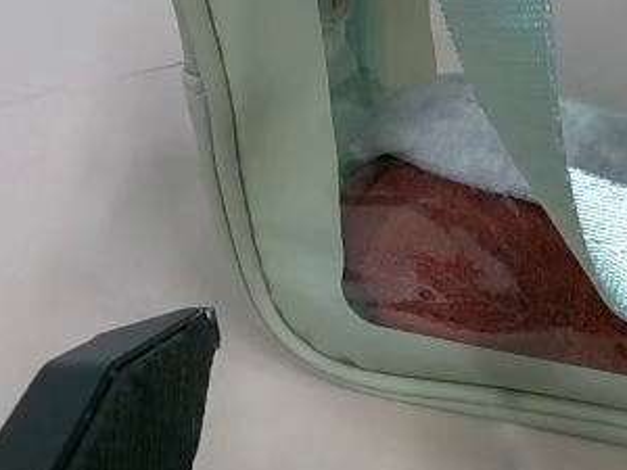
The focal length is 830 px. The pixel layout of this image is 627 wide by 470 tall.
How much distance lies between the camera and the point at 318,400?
186 mm

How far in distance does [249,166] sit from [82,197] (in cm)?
10.7

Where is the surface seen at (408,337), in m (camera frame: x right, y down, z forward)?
(0.021, 0.022, 0.178)

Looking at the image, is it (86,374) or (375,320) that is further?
(375,320)

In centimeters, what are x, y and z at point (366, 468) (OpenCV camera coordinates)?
(1.1, 4.9, 17.0)

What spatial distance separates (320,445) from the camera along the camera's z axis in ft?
0.579

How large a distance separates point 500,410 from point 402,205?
51mm

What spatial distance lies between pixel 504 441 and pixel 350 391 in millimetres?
37

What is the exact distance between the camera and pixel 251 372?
0.641 feet

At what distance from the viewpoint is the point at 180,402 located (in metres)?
0.090

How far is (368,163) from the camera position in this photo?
0.197m

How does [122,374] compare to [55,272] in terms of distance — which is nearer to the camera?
[122,374]

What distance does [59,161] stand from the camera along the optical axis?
0.912ft

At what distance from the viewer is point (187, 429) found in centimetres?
9.1

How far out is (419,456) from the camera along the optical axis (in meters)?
0.171

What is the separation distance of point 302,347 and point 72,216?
0.317ft

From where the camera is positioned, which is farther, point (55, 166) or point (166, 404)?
point (55, 166)
